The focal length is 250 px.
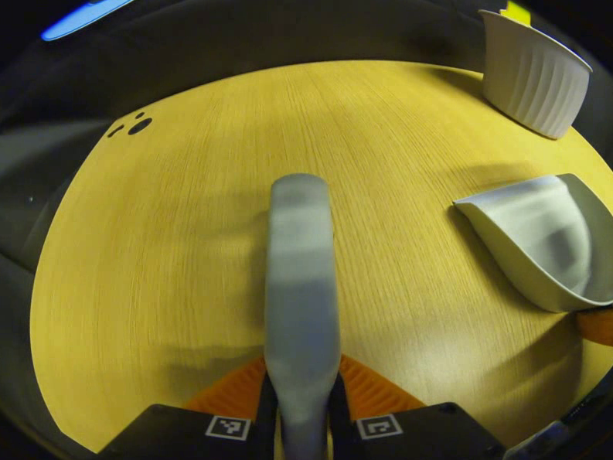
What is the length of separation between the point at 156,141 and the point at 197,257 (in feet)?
0.826

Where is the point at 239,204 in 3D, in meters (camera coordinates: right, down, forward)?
(-0.059, -0.026, 0.210)

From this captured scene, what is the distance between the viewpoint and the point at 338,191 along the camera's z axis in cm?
20.8

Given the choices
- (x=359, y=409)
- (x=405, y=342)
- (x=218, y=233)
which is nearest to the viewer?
(x=359, y=409)

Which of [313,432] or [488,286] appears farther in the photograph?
[488,286]

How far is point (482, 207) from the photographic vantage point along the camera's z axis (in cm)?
18.5

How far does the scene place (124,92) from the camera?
349mm

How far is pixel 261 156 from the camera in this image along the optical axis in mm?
241

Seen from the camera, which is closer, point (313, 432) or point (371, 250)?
point (313, 432)

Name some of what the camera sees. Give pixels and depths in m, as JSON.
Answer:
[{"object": "small broom", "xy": [302, 271], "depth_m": 0.121}, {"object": "pale wooden desktop", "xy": [172, 233], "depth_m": 0.202}]

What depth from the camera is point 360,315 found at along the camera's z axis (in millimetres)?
154

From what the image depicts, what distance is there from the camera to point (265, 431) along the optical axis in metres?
0.063

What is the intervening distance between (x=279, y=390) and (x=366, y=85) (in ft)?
1.383

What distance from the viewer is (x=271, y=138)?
25.6cm

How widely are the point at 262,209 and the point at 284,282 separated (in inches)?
4.03

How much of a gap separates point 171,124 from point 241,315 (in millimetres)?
350

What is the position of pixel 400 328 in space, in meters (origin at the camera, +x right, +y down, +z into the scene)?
(0.064, 0.073, 0.144)

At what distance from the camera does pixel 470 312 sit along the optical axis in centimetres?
14.2
